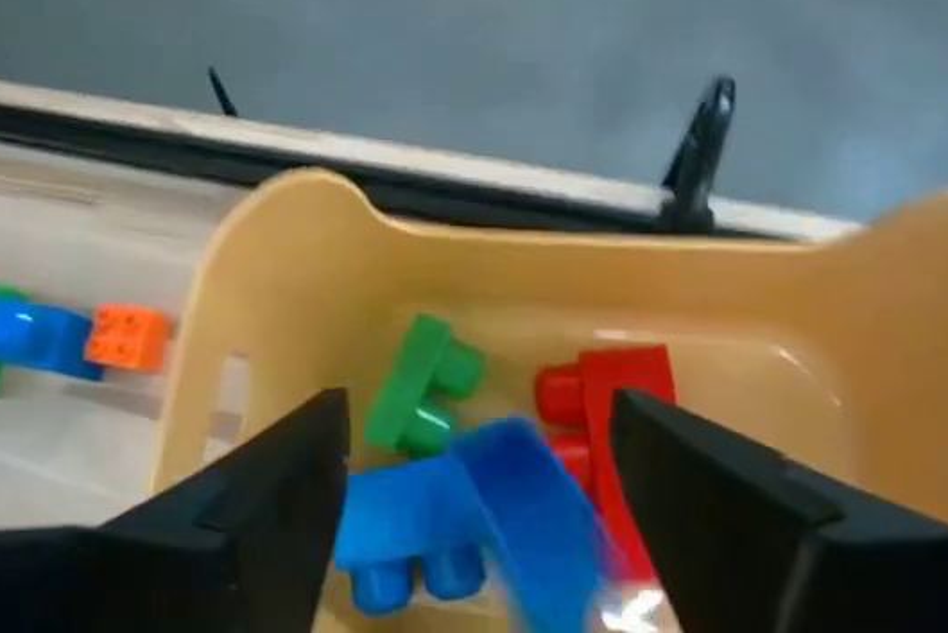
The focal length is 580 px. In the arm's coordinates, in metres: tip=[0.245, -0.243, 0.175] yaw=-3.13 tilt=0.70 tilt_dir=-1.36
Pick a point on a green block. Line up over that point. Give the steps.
Green block: pixel (425, 386)
Spot straight below the gripper: (514, 458)
Offset right in the image ≈ -0.042 m
Offset up in the image ≈ 0.036 m
Image right, in the arm's axes = (cos(yaw), sin(yaw)) = (cos(-3.13), sin(-3.13)) = (-1.000, -0.012)
Image up, in the arm's axes = (-sin(yaw), cos(yaw)) = (0.012, -1.000)
Move = offset right × image right + offset up × image up = -0.042 × (-1.000, -0.012) + 0.036 × (0.012, -1.000) = (0.042, -0.035) m
New position = tip + move = (0.245, -0.243) + (0.042, -0.035) = (0.287, -0.278) m
Distance to move = √(0.042² + (-0.035)²) = 0.055 m
Lined up already (within 0.02 m)? 0.055 ≥ 0.02, so no
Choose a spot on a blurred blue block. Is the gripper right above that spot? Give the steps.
Blurred blue block: pixel (520, 517)
Spot straight below the gripper: (514, 458)
Offset right in the image ≈ 0.002 m
Offset up in the image ≈ -0.021 m
Image right, in the arm's axes = (cos(yaw), sin(yaw)) = (cos(-3.13), sin(-3.13)) = (-1.000, -0.012)
Image up, in the arm's axes = (-sin(yaw), cos(yaw)) = (0.012, -1.000)
Move = offset right × image right + offset up × image up = 0.002 × (-1.000, -0.012) + (-0.021) × (0.012, -1.000) = (-0.002, 0.021) m
New position = tip + move = (0.245, -0.243) + (-0.002, 0.021) = (0.243, -0.222) m
Distance to move = √((-0.002)² + 0.021²) = 0.021 m
Lined up (within 0.02 m)? 0.021 ≥ 0.02, so no
